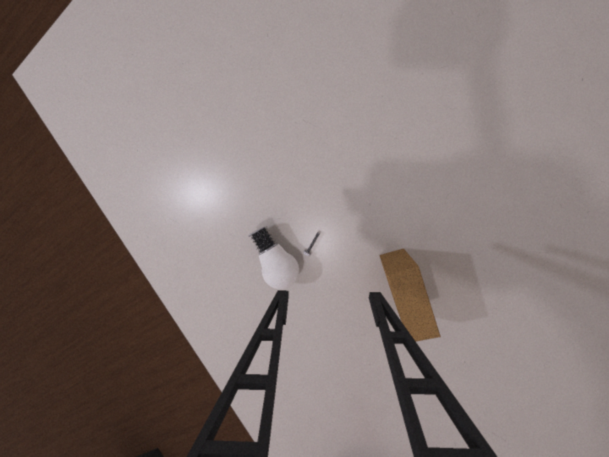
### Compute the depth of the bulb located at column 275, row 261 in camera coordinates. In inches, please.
Around 10.3 inches.

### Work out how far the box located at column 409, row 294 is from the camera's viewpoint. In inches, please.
8.4 inches.

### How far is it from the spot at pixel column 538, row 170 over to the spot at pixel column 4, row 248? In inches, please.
Close to 85.3 inches.

